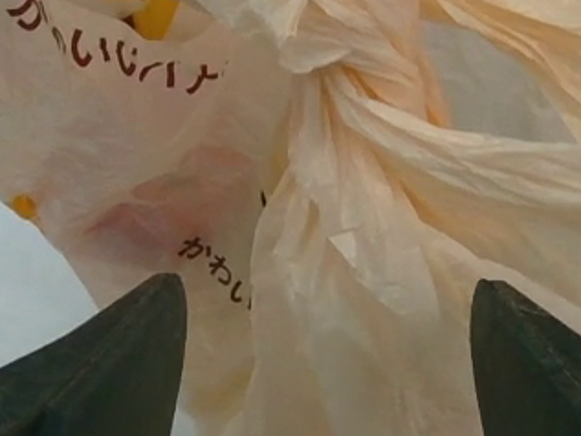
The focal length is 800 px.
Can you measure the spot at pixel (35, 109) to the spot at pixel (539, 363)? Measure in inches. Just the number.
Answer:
5
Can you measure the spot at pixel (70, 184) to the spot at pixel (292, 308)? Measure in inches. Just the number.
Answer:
3
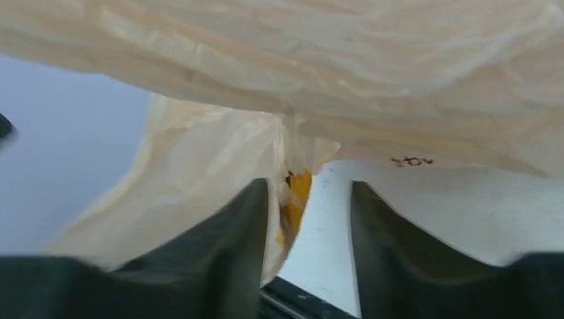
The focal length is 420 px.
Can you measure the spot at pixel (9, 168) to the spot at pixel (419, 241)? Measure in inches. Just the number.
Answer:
27
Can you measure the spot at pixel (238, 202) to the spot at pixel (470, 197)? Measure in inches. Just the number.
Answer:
8
